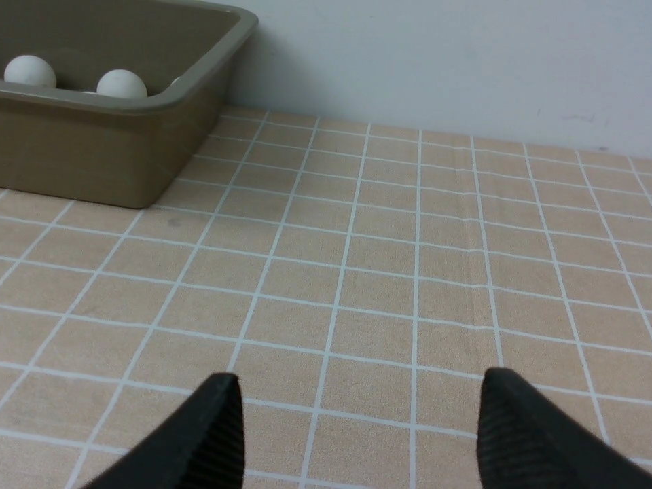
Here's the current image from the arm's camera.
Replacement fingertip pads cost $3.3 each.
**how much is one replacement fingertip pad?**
One replacement fingertip pad costs $3.3.

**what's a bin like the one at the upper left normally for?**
It's normally used to hold, store or carry loose items.

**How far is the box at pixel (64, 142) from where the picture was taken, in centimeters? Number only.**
39.9

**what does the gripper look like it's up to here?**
It isn't holding anything in view, so it may be getting ready to pick something up or put something down, but the photo alone doesn't settle it.

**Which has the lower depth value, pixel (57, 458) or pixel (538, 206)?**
pixel (57, 458)

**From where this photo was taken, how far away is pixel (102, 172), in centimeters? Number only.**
41.3

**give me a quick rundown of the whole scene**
Two dark gripper fingers reach in from the bottom over a tan surface marked with a grid of pale lines. A brownish open-topped bin with white rounded objects in it sits at the upper left, and there's a plain pale wall behind. The rest of the surface looks empty.

